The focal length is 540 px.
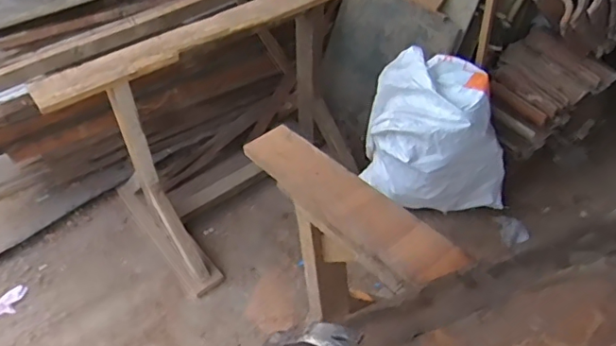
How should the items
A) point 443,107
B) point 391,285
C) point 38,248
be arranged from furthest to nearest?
point 38,248 → point 443,107 → point 391,285

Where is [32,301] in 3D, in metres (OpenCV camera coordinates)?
(-0.921, 0.428, 1.812)

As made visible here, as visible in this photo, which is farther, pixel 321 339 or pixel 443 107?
pixel 443 107

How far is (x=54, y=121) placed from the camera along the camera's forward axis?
73.35 inches

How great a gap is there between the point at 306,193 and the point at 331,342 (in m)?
0.66

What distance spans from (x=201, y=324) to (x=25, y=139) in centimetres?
88.9

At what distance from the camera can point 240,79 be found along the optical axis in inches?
83.51

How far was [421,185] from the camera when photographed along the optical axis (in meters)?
1.83

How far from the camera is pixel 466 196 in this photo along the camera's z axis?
75.12 inches

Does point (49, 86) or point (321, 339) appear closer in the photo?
point (321, 339)

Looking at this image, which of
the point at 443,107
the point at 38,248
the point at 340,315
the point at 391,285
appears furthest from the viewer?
the point at 38,248

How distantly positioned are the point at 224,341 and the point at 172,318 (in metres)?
0.20

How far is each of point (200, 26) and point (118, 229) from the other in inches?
33.97

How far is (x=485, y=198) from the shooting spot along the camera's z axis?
6.376ft

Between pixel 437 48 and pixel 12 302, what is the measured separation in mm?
1708

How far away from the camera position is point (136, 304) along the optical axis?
5.771 feet

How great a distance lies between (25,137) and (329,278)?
123.1cm

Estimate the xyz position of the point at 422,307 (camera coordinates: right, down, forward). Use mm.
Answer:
(169, 199, 800)

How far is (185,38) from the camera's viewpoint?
1592 millimetres

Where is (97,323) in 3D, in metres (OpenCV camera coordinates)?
(-0.670, 0.480, 1.727)

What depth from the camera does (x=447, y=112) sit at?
1.74 m

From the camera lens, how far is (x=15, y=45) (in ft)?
6.33

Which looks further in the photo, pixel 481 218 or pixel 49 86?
pixel 481 218
